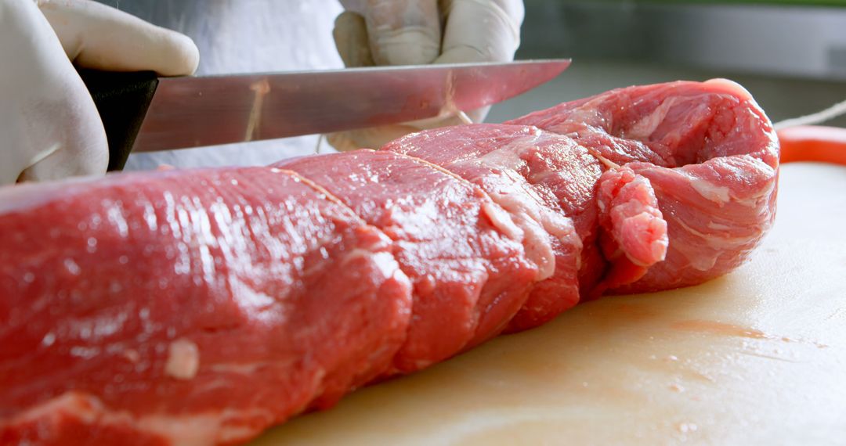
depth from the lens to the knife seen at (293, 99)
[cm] about 50.2 centimetres
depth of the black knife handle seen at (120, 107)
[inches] about 17.9 inches
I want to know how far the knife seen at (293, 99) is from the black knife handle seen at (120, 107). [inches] about 3.1 inches
